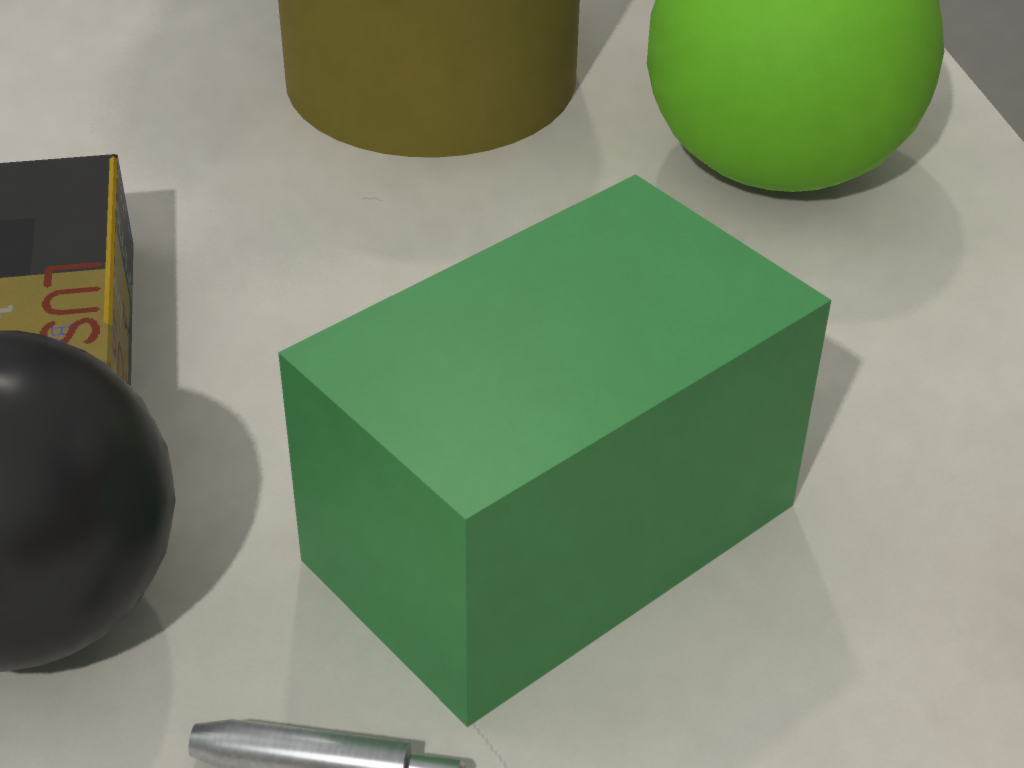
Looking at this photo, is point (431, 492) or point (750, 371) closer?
point (431, 492)

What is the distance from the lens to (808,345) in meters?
0.330

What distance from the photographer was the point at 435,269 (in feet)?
1.408

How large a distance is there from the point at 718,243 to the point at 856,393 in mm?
75

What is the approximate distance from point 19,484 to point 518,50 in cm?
22.0

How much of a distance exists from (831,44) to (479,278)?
13.2 centimetres

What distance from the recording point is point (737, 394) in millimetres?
321

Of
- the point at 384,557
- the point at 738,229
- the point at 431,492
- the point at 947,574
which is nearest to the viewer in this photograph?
the point at 431,492

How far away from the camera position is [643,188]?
0.354 metres

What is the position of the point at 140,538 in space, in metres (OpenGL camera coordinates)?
(-0.070, -0.029, -0.306)

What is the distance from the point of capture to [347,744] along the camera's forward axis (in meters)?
0.305

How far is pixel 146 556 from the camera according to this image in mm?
310

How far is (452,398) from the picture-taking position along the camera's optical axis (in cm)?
30.3

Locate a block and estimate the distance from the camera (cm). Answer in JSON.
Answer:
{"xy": [549, 436], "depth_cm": 29.6}

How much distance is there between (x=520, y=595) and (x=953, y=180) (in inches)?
8.79

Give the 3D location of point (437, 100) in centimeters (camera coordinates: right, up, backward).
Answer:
(-2.1, 8.0, -45.6)

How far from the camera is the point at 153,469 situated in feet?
1.017

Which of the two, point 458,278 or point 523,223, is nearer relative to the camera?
point 458,278
